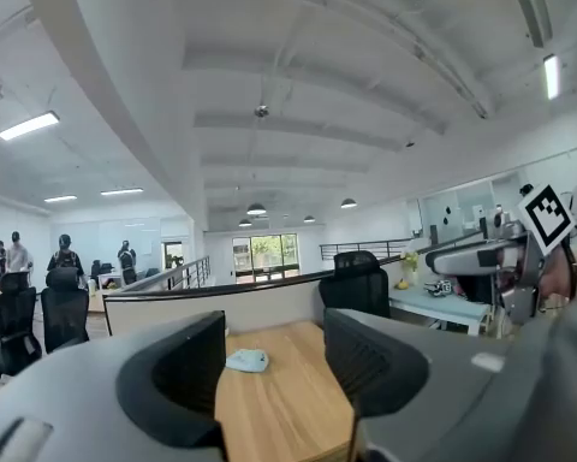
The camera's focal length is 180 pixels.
> how far away is point column 172, row 319 from the camera in this shot
Options: 1.53 metres | 0.88 metres | 2.69 metres
0.88 metres
> Tell me how far into the scene the pouch at column 249, row 362 sits, measured from the camera.
Options: 0.64 metres | 1.14 metres
0.64 metres
> point column 387, row 224 vs point column 269, row 142, which is further away
Options: point column 387, row 224 | point column 269, row 142
point column 387, row 224
> How do point column 289, row 169 and point column 398, row 114 compare, which is closer to the camera?
Options: point column 398, row 114 | point column 289, row 169
point column 398, row 114
> From the camera's point of view, is point column 315, row 165 or point column 339, row 59 farther away?
Options: point column 339, row 59 | point column 315, row 165
point column 315, row 165
